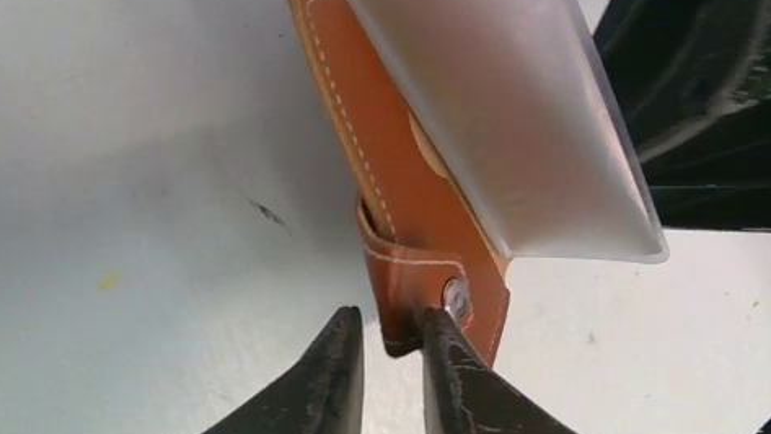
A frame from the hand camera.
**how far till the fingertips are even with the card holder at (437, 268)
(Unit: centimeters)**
Roughly 1.3 centimeters.

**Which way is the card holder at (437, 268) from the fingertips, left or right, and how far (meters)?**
Right by 0.010 meters.

